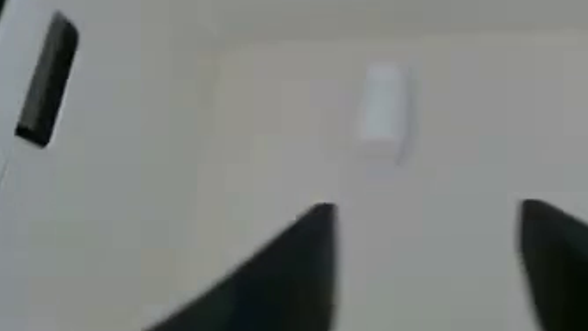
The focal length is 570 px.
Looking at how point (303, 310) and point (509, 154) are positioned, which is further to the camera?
point (509, 154)

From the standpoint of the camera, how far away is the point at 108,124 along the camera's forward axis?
1.217ft

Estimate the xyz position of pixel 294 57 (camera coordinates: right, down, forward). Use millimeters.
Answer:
(2, -92, 485)

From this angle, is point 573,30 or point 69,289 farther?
point 573,30

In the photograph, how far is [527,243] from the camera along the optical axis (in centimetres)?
9.9

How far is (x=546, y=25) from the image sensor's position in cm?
42.4

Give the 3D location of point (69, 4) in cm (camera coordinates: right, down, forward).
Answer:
(-12.7, -9.2, 33.7)

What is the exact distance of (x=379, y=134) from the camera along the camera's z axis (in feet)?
1.379

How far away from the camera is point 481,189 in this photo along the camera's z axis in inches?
15.70

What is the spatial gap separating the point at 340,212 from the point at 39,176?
0.199 meters

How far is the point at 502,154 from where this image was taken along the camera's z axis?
0.404 meters

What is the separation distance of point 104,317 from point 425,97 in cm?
26.8

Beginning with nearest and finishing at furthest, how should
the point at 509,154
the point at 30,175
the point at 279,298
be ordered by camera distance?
the point at 279,298, the point at 30,175, the point at 509,154

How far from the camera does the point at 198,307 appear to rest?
72mm

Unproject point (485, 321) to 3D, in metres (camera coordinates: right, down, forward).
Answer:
(0.125, 0.101, 0.365)

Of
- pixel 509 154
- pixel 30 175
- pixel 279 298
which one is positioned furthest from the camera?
pixel 509 154

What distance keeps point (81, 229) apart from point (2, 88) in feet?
0.292

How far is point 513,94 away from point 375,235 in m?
0.151

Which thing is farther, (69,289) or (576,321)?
(69,289)

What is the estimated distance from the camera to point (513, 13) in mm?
417

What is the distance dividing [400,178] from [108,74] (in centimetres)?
21.2

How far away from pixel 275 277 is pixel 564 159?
0.369m

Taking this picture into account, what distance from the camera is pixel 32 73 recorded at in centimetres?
31.4
